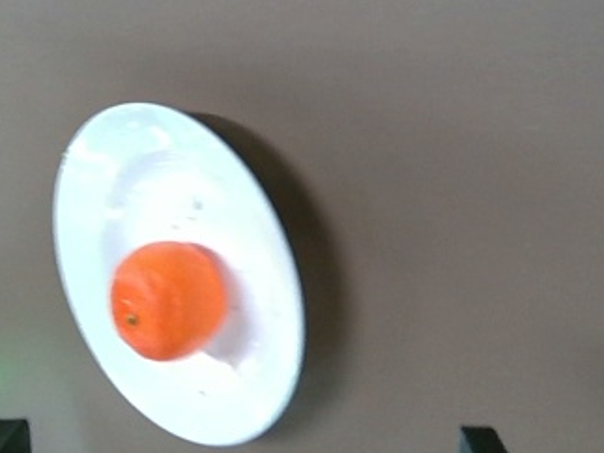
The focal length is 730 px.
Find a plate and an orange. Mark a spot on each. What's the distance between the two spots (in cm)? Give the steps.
Plate: at (257, 371), depth ≈ 44.7 cm
Orange: at (169, 300), depth ≈ 43.0 cm
Offset in the image plane ≈ 6.9 cm
Depth offset = 44.7 − 43.0 = 1.7 cm
Distance = √(offset in the image plane² + depth offset²) = √(6.9² + 1.7²) = 7.1 cm
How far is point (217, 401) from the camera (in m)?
0.471
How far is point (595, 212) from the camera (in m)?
0.319
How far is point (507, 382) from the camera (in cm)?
36.3
